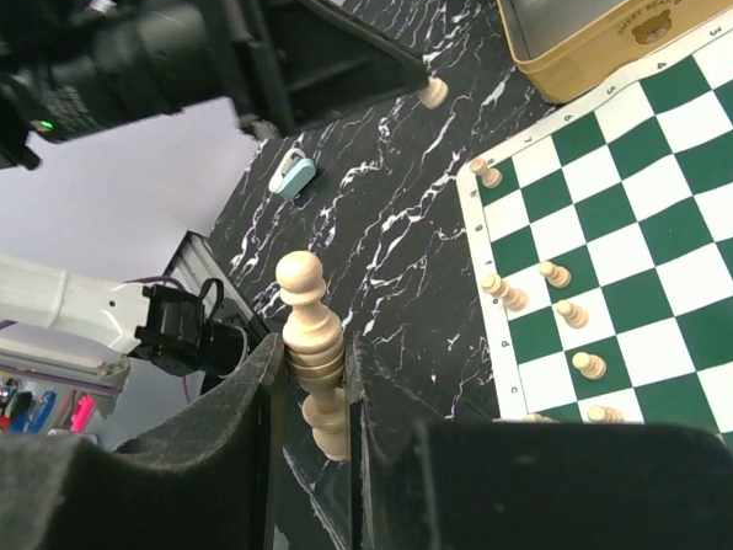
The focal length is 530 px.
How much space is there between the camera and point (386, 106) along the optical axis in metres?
0.632

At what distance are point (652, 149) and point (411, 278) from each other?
0.733 feet

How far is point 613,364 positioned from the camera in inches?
14.16

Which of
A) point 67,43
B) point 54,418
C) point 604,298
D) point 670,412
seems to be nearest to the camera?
point 67,43

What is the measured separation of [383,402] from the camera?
0.093m

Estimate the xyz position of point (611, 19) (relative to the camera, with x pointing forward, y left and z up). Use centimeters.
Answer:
(39.2, -17.7, 18.5)

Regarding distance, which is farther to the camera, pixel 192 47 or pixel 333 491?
pixel 333 491

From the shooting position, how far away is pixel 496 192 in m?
0.476

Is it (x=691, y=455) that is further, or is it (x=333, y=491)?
(x=333, y=491)

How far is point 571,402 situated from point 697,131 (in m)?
0.206

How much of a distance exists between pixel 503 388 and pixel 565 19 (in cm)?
33.8

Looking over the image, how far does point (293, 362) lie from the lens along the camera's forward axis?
0.137 meters

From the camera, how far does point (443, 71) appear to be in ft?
1.913

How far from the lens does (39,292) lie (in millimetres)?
484

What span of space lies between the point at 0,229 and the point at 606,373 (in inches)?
30.55

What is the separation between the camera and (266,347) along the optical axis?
13.0 cm

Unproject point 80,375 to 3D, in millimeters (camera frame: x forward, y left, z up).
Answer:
(860, 476, -168)

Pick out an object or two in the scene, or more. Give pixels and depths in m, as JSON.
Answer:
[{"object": "board", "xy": [731, 229], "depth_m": 0.340}]
